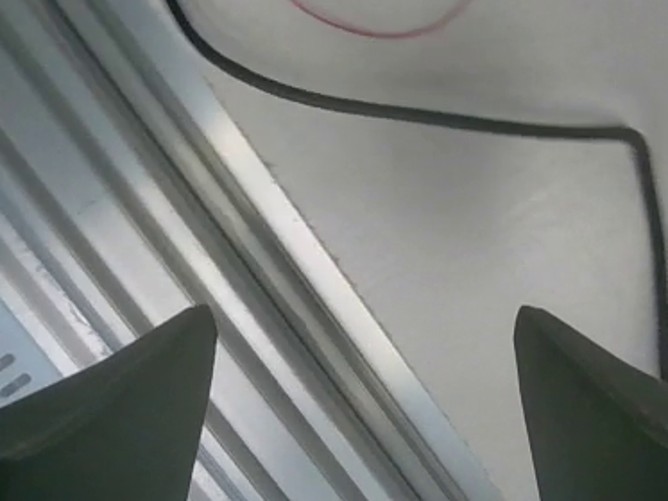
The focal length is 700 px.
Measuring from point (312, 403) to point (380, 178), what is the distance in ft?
0.325

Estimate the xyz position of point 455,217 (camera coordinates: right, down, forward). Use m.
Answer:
(0.046, -0.013, 0.264)

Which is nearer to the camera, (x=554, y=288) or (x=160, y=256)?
(x=554, y=288)

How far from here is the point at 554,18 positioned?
242mm

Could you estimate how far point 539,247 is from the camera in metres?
0.262

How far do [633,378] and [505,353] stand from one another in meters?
0.173

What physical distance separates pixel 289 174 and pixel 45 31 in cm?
10.8

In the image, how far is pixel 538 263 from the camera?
0.865 feet

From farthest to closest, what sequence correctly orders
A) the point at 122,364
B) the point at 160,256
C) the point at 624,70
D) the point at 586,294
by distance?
the point at 160,256 > the point at 586,294 > the point at 624,70 > the point at 122,364

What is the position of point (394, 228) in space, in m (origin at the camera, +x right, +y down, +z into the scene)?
(0.024, -0.009, 0.269)

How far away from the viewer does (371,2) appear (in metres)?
0.250

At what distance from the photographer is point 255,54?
26.1cm

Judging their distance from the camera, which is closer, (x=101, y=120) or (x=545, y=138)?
(x=545, y=138)

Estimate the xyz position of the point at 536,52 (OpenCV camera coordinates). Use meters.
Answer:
(0.072, -0.071, 0.245)

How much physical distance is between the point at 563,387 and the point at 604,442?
0.068 ft

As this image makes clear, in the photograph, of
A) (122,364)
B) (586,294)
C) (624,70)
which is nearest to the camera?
(122,364)

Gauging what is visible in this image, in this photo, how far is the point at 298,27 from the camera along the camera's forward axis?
0.256m

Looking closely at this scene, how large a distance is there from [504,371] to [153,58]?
0.183 meters

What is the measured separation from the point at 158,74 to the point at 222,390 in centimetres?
13.1

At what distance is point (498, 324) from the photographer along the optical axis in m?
0.272

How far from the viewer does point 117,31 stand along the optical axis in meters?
0.267

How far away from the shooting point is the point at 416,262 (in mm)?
271

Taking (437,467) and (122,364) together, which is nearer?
(122,364)
